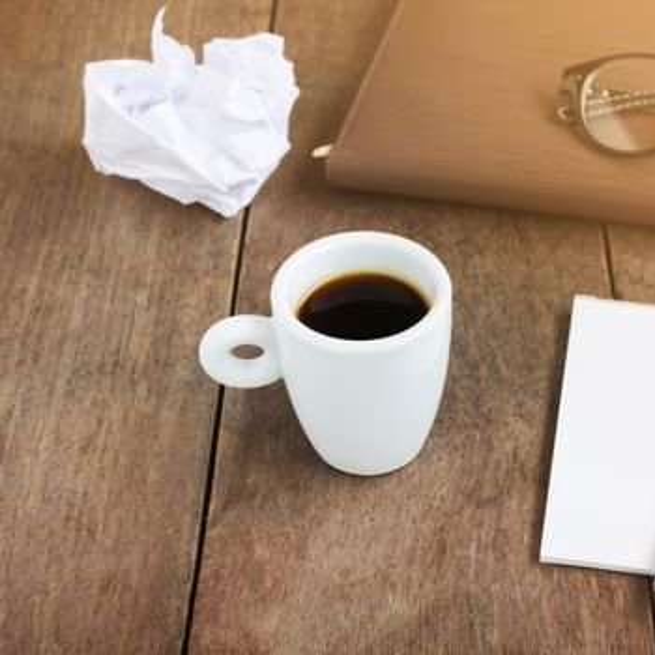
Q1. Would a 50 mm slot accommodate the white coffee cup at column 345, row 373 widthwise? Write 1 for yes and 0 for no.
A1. 0

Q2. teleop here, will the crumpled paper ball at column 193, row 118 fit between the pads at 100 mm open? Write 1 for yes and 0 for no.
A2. 1

